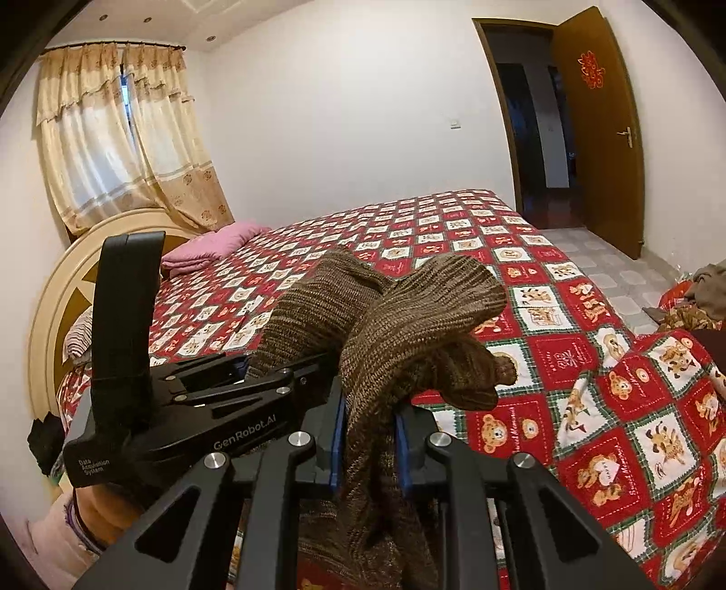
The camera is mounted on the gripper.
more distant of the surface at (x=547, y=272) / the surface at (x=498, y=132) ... surface at (x=498, y=132)
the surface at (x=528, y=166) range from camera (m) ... 3.04
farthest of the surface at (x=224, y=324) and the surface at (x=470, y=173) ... surface at (x=470, y=173)
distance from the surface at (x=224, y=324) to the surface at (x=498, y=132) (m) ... 2.42
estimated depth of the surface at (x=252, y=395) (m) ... 0.12
